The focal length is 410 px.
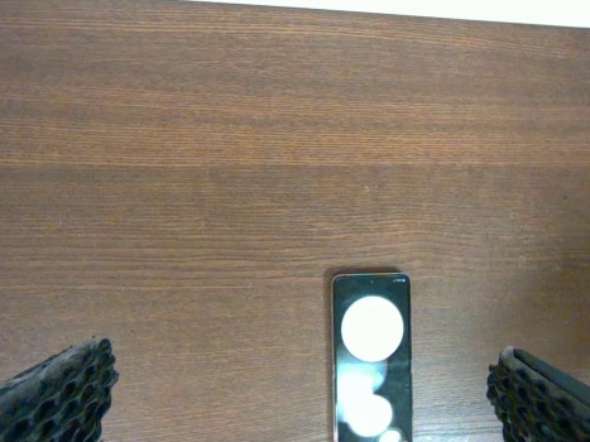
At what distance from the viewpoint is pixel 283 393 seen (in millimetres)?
351

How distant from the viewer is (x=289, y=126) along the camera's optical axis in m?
0.37

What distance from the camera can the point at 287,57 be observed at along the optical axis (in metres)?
0.38

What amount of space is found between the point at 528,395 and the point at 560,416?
0.033ft

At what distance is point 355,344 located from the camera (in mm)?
356

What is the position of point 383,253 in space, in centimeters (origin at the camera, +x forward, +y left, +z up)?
(37.2, -8.1, -2.9)

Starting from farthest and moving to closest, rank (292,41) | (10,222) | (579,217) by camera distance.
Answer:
(579,217)
(292,41)
(10,222)

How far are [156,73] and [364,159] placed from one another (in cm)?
19.8

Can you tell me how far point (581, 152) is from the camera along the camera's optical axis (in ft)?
1.34

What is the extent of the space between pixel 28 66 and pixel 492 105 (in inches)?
16.52

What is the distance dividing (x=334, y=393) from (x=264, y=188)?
18.8 cm

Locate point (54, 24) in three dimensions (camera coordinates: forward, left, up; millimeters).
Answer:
(351, 201, 165)

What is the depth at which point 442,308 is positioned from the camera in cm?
37.5

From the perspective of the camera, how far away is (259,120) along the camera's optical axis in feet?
1.21

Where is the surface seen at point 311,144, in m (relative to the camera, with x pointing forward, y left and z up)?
(0.372, -0.015, 0.069)

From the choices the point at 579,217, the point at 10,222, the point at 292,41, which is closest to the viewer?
the point at 10,222

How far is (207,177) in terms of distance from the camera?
0.36m

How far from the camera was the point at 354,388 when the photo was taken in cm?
35.3

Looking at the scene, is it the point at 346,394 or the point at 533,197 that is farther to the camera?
the point at 533,197

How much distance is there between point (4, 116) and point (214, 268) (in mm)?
209

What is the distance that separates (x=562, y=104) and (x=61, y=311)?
0.51 meters

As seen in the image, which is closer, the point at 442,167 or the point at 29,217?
the point at 29,217

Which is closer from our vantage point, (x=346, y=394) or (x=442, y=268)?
(x=346, y=394)
